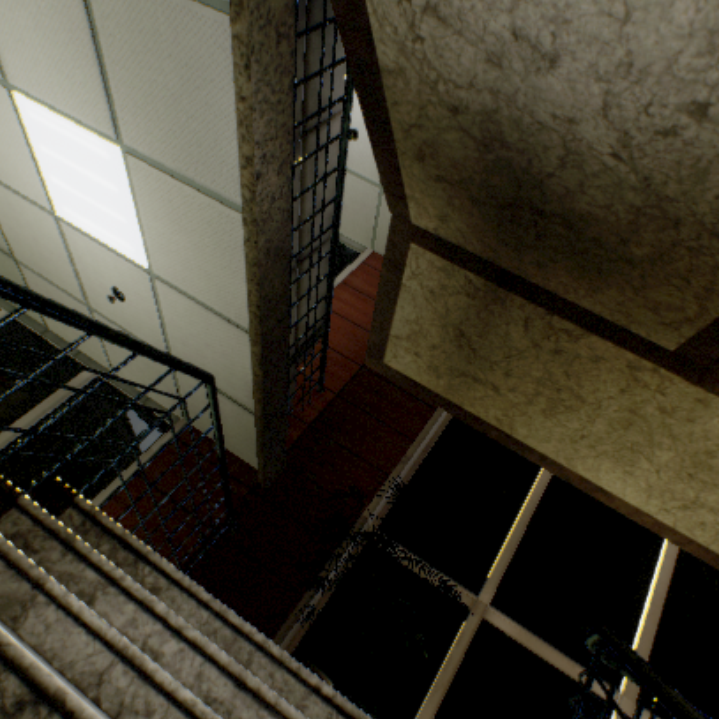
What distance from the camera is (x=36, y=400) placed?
19.4 feet

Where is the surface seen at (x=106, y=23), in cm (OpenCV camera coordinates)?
(-125, -166, 287)

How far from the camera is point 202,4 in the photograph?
2.48 metres

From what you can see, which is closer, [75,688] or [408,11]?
[75,688]

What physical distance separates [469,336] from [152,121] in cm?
322

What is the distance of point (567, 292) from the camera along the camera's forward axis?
4241 millimetres

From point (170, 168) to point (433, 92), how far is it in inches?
60.5

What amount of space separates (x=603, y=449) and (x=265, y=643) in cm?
394

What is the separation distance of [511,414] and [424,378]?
979 mm

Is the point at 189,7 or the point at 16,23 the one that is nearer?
the point at 189,7

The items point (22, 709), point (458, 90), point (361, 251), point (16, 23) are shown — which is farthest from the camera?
point (361, 251)

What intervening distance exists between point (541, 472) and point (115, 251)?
457cm

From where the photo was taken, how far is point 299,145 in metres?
3.66

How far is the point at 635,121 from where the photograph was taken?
2372 mm

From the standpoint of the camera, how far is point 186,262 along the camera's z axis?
383 centimetres

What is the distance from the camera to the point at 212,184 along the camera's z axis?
318cm

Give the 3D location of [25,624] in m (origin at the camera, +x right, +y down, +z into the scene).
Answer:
(-1.05, 0.84, 1.78)

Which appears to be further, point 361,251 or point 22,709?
point 361,251

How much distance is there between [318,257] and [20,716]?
3591mm

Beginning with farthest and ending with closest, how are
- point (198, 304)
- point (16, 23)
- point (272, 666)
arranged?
point (198, 304), point (16, 23), point (272, 666)

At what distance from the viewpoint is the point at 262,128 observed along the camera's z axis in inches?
106

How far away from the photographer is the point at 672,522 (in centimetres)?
527

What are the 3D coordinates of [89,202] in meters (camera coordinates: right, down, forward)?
(-1.90, -1.10, 4.06)
